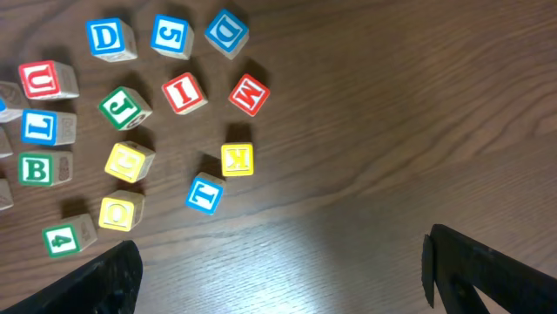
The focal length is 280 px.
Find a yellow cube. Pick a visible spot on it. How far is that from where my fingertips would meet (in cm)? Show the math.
Where the fingertips would meet: pixel (275, 259), depth ≈ 9.5 cm
Yellow cube: pixel (237, 152), depth ≈ 27.4 cm
Ahead = object depth − fingertip depth = 27.4 − 9.5 = 17.9 cm
Right of the fingertips ≈ -3.7 cm
Down from the fingertips ≈ -3.8 cm
Total distance = √(ahead² + right² + down²) = √(17.9² + (-3.7)² + (-3.8)²) = 18.7 cm
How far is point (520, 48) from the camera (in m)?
0.317
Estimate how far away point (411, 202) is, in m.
0.327
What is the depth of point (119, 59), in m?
0.279
